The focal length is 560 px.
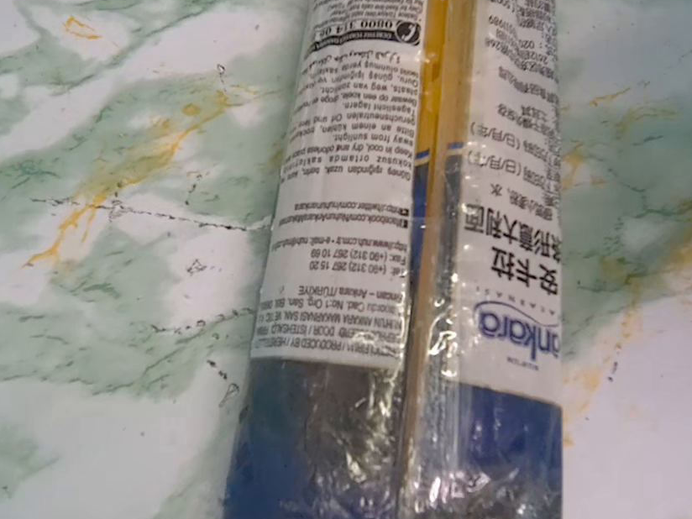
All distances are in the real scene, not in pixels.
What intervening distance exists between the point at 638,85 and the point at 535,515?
15.4 cm

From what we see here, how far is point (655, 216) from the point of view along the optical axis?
19.5 cm

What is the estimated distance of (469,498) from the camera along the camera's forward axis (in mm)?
125

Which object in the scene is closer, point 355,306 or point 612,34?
point 355,306

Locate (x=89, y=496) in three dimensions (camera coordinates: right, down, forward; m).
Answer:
(-0.063, 0.055, 0.134)

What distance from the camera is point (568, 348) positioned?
173 millimetres

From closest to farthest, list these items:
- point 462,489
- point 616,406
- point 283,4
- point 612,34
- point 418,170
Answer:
point 462,489 < point 418,170 < point 616,406 < point 283,4 < point 612,34

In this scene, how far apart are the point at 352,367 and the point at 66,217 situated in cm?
9.3

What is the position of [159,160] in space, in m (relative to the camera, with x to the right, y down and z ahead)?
(-0.057, -0.028, 0.169)

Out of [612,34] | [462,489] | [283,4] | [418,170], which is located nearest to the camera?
[462,489]

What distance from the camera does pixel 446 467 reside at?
0.126m

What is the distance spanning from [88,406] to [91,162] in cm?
6.8

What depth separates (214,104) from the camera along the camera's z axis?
18.0 cm

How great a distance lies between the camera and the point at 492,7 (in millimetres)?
167

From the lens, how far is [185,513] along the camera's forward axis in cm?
13.7

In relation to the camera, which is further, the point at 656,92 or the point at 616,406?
the point at 656,92

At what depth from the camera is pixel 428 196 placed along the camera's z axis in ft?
0.472

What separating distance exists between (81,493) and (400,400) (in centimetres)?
8.1

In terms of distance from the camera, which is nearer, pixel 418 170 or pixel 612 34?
pixel 418 170

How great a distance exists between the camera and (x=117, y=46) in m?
0.181

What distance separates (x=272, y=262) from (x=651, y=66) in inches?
6.48

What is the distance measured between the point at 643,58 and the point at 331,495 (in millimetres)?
190

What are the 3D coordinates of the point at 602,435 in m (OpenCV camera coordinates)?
(0.073, 0.048, 0.165)
